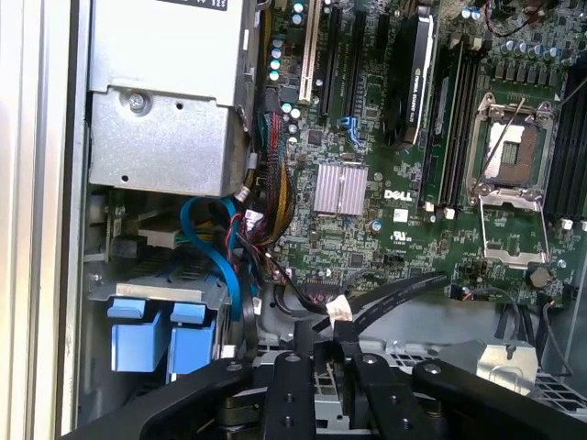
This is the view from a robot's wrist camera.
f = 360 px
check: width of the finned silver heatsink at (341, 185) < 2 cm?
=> No.
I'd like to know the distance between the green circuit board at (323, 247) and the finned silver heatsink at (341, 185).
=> Roughly 5.9 cm.
